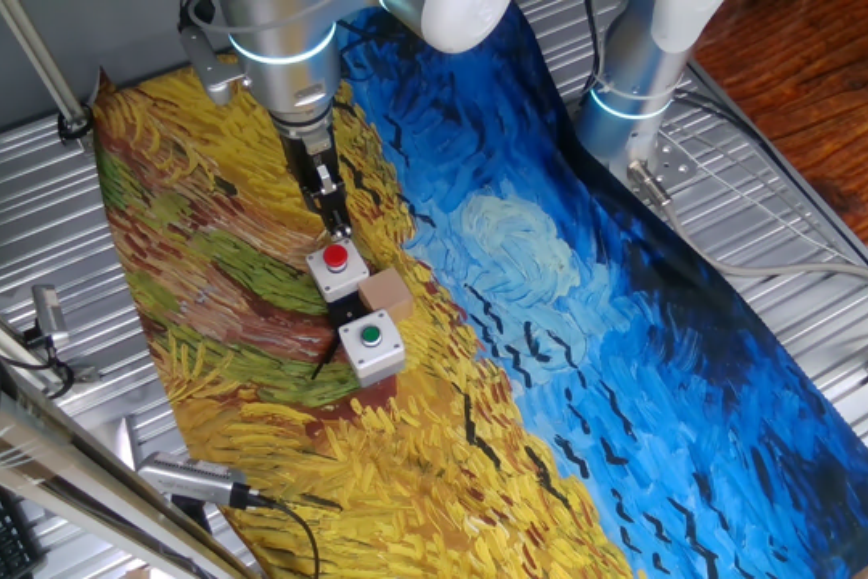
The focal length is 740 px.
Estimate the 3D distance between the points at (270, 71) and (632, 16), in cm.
49.9
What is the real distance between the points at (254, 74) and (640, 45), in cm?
52.3
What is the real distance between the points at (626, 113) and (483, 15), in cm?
49.3
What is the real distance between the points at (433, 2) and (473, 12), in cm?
3.7
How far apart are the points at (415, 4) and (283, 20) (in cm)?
11.5
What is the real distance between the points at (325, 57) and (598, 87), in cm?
50.5
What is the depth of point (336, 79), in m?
0.75
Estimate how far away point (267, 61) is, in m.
0.69
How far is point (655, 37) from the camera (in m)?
0.94
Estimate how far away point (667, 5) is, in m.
0.88
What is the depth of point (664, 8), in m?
0.89
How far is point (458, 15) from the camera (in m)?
0.62
